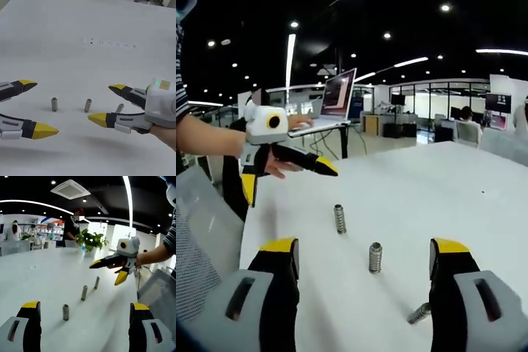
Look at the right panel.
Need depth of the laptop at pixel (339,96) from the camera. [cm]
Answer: Maybe 68 centimetres.
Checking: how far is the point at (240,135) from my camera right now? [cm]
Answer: Close to 25 centimetres.
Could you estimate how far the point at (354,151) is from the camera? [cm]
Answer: That's 341 centimetres.
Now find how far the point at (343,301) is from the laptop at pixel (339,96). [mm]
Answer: About 763 millimetres apart.
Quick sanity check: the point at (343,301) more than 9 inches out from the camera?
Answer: no
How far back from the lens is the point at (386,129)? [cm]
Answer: Depth: 470 centimetres.
